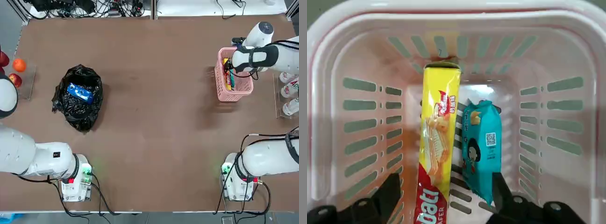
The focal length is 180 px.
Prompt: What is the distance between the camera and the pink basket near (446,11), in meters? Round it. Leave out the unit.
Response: 0.10

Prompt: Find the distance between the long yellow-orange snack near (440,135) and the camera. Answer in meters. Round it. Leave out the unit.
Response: 0.16

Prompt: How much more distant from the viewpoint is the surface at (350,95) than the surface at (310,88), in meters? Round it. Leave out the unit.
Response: 0.03

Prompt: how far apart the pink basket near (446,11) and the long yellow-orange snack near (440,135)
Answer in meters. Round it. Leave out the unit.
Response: 0.10

